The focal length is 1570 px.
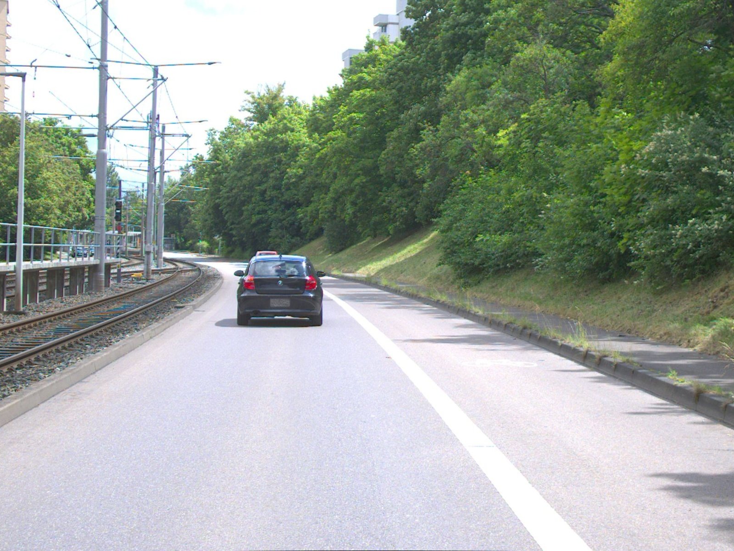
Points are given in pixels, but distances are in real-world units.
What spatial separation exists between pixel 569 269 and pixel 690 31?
985 centimetres

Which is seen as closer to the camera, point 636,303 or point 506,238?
point 636,303

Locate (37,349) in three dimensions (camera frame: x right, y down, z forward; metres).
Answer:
(-5.08, 1.13, 24.23)

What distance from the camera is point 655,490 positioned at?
10.1 meters

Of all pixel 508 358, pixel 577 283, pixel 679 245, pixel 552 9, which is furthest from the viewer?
pixel 552 9

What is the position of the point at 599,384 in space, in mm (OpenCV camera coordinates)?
(2687, 1254, 18206)

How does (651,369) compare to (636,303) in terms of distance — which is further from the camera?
(636,303)

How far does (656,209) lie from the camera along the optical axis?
91.1 feet

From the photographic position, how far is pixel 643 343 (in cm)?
2297

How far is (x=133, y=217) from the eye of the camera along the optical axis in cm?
6308

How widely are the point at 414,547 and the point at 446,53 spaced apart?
70893mm

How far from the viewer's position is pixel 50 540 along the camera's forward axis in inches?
326

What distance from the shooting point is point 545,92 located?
1714 inches

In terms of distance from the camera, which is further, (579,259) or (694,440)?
(579,259)

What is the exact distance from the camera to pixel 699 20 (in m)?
28.0

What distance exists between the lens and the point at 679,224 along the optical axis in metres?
26.9

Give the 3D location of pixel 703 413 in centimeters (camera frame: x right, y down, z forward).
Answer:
(322, 131, 1504)

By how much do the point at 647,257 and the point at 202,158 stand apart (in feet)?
166

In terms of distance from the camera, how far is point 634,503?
954cm

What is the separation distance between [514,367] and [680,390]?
450 cm

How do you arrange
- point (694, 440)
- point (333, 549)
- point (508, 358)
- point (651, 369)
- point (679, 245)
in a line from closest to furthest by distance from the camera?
point (333, 549) < point (694, 440) < point (651, 369) < point (508, 358) < point (679, 245)

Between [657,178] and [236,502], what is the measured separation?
68.2 ft

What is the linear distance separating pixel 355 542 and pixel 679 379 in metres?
9.20
